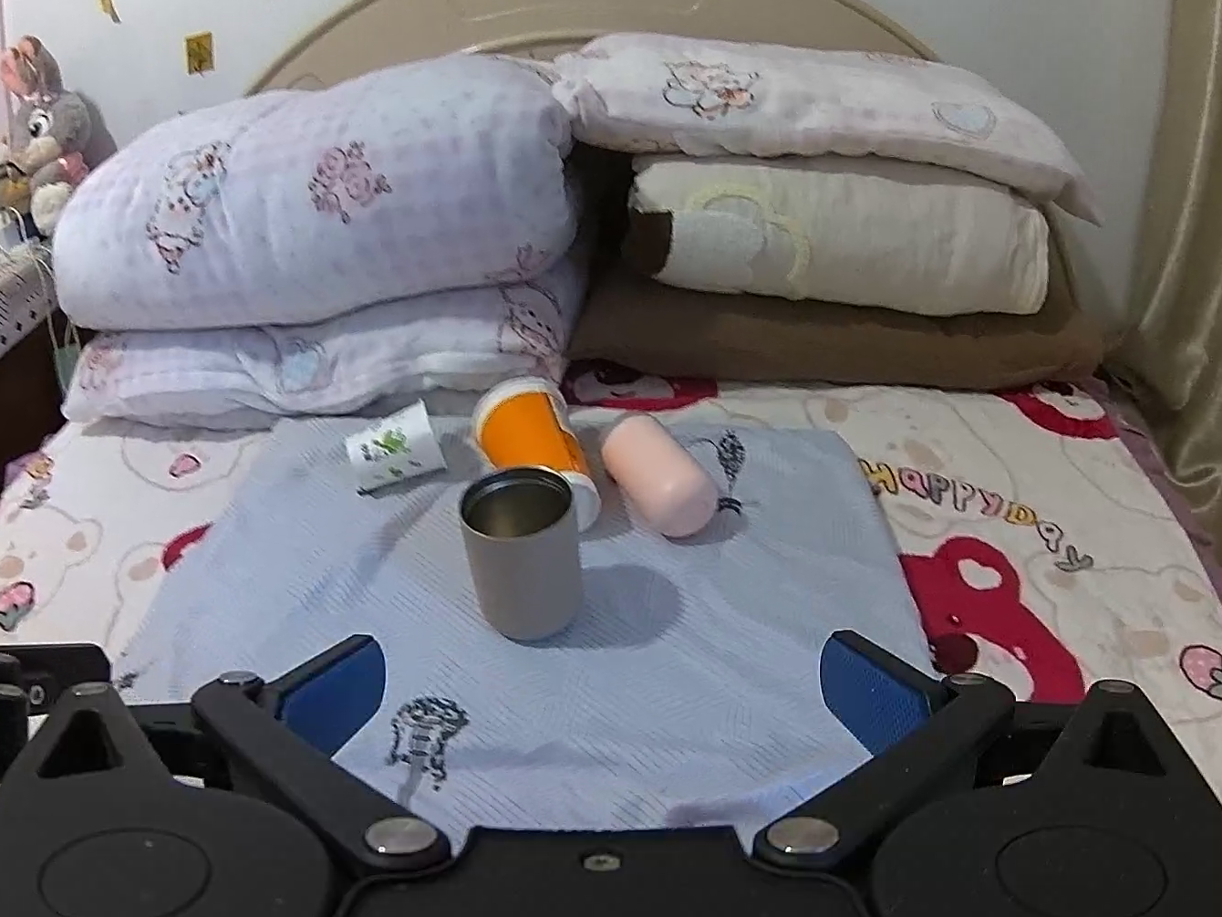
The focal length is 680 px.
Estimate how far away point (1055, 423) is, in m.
0.665
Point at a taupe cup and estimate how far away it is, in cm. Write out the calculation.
Location: (528, 567)
Edge pixels: (511, 468), (535, 639)
Size in pixels = sqrt((535 - 511)^2 + (639 - 468)^2) = 173 px
Physical size ≈ 11.6 cm
Distance from the camera = focal length * physical size / size in pixels = 680 * 11.6 / 173 = 45.6 cm
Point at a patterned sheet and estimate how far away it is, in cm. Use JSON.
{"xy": [1055, 575], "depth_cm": 51.2}
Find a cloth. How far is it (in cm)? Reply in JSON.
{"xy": [676, 706], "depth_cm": 41.8}
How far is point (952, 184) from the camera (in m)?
0.609
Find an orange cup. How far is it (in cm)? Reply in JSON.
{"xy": [518, 422], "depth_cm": 56.5}
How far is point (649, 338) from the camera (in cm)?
72.5
